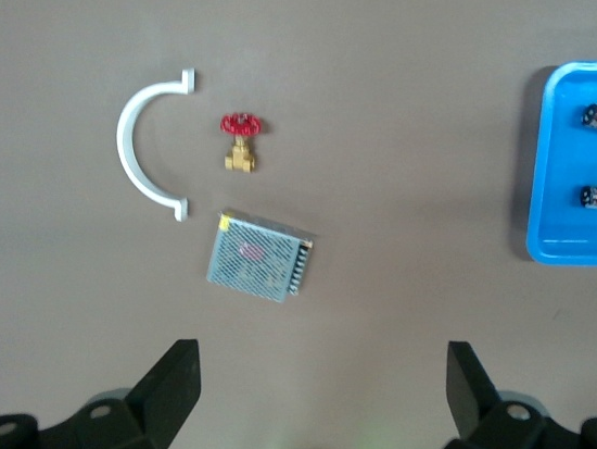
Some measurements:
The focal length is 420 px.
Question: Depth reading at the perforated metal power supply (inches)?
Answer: 22.8in

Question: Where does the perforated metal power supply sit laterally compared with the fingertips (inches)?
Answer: 4.4in left

